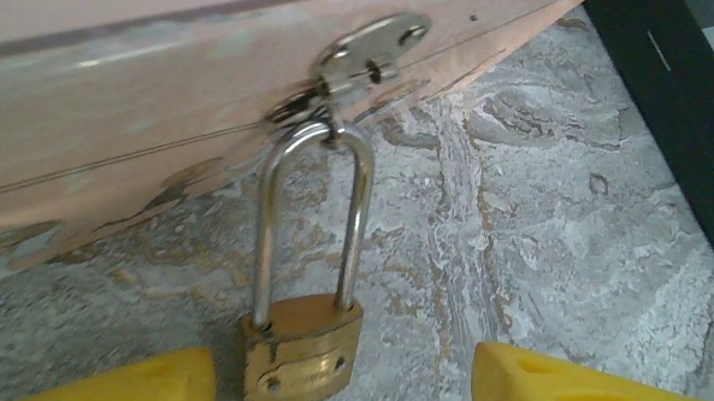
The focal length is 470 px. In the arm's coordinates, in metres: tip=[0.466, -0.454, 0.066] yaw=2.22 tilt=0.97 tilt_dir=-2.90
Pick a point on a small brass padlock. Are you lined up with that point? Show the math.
Small brass padlock: at (301, 352)
Going straight down, the gripper lands at: (288, 372)
Error right in the image: about 0.002 m
Error up in the image: about 0.005 m
Image right, in the arm's axes = (cos(yaw), sin(yaw)) = (cos(2.22), sin(2.22)) = (-0.605, 0.797)
Image up, in the arm's axes = (-sin(yaw), cos(yaw)) = (-0.797, -0.605)
Move = error right * image right + error up * image up = 0.002 * (-0.605, 0.797) + 0.005 * (-0.797, -0.605) = (-0.005, -0.001) m
Target = tip + move = (0.466, -0.454) + (-0.005, -0.001) = (0.461, -0.455) m
Distance to move = sqrt((-0.005)^2 + (-0.001)^2) = 0.005 m
Lined up (within 0.02 m)? 0.005 < 0.02, so yes
